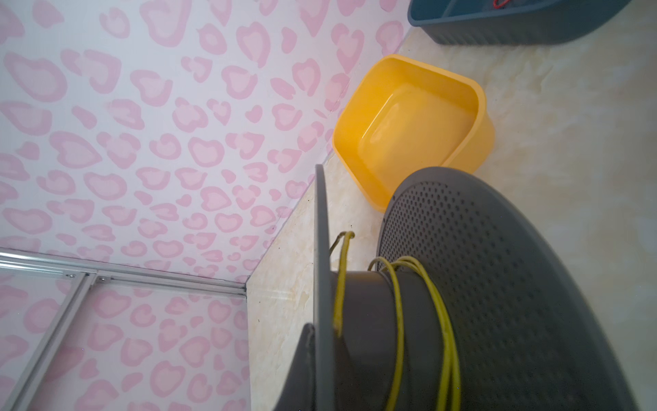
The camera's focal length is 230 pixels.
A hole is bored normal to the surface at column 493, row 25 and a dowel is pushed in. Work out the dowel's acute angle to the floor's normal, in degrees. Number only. 79
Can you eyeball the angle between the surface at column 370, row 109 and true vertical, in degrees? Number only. 15
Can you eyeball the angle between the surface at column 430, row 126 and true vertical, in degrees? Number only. 87
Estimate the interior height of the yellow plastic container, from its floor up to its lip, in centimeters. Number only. 6.3
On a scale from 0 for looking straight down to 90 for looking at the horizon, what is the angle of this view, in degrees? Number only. 56
